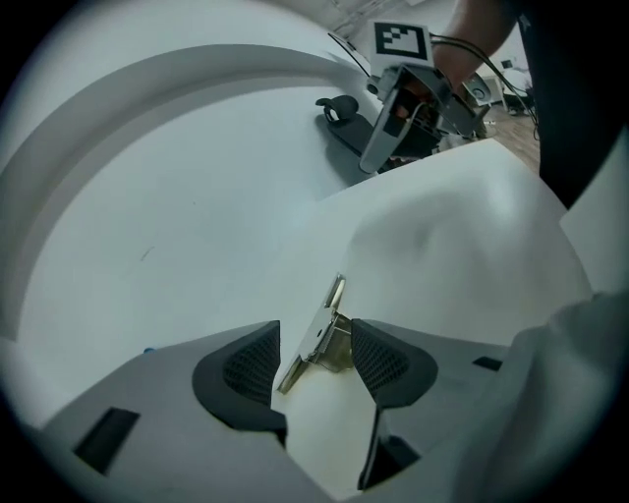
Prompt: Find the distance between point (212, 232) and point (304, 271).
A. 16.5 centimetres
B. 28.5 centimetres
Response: B

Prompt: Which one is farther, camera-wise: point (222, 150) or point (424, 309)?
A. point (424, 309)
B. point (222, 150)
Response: B

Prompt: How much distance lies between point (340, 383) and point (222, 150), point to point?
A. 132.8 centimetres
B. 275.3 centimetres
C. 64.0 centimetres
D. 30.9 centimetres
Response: C

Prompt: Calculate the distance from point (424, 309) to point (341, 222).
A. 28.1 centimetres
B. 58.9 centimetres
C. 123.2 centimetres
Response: A

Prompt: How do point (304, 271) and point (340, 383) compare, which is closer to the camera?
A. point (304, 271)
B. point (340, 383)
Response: B

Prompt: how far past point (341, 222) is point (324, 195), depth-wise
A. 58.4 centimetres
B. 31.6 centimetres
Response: B

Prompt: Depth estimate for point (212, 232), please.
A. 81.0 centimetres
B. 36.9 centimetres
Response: B

